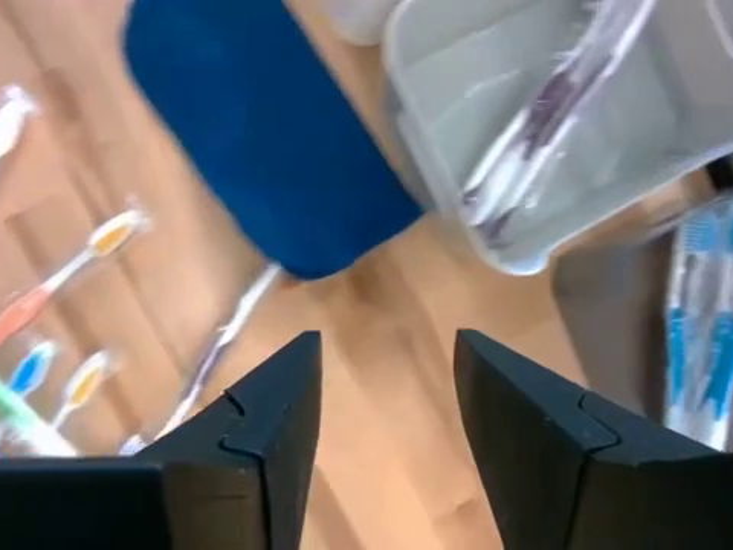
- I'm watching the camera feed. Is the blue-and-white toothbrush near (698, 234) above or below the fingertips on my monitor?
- above
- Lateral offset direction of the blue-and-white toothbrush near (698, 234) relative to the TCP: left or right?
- right
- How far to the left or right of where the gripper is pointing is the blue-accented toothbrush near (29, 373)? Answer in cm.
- 18.9 cm to the left
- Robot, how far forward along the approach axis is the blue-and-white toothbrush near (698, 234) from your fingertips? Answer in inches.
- 7.6 in
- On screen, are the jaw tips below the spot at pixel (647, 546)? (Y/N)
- N
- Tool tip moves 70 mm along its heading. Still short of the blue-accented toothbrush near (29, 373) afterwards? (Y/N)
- Y
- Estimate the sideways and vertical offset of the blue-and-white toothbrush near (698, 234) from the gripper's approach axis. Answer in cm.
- 20.0 cm to the right, then 2.9 cm down
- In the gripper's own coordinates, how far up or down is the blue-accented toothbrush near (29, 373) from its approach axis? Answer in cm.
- 9.4 cm down
